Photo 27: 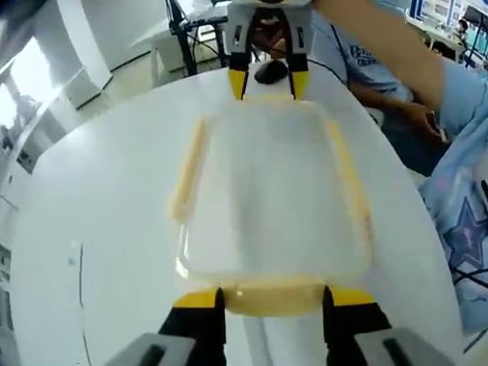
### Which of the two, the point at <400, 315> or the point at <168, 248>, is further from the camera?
point at <168, 248>

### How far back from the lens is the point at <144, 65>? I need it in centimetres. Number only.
301.0

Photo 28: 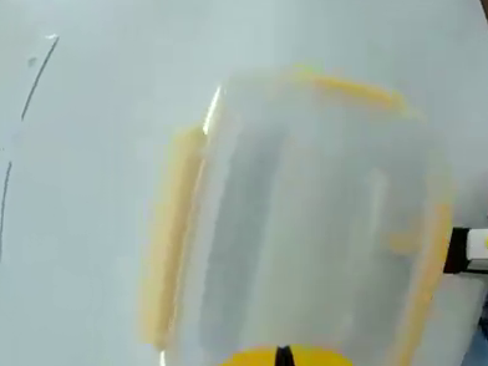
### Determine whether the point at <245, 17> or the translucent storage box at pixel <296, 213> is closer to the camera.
translucent storage box at pixel <296, 213>

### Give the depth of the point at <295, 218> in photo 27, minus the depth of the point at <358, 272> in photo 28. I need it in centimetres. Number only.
4.5

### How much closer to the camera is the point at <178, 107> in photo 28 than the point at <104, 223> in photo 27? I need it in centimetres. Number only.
9.1

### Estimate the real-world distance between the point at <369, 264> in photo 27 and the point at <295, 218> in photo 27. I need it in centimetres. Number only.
10.8

